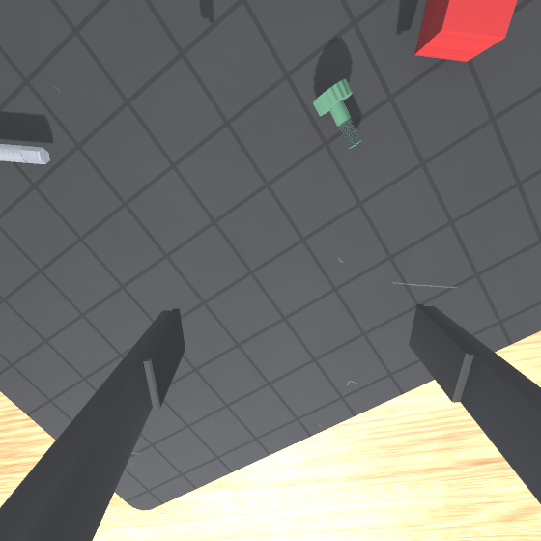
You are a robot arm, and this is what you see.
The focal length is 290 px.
Tell me whether the jaws would still fall short of the bolt near x=338, y=109 once pushed 20 cm along their axis. Format: JSON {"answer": false}
What is the forward (approach-axis) distance from the jaw tips to the cube near x=463, y=27 (centimeters)? No need to be exact. Format: JSON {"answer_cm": 7}
Say which of the surface at x=270, y=342 and the surface at x=439, y=510 is closer to the gripper's fingertips. Format: JSON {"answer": "surface at x=270, y=342"}
how to center the jaws on the bolt near x=338, y=109? left or right, up or down, how much
[centimeters] No need to be exact. Format: JSON Positive means right and down. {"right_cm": 3, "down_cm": -8}
How far to go forward till I'm level with the surface at x=292, y=47 (centimeters)? No need to be exact. Format: JSON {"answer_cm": 10}
